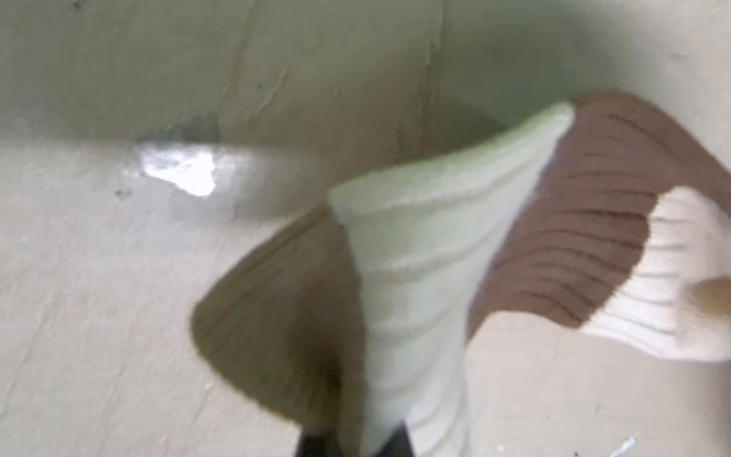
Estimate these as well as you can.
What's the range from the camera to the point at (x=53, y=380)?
Around 149 millimeters.
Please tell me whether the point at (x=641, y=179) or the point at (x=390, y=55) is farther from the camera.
The point at (x=641, y=179).
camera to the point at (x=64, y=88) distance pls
Around 116 millimeters.
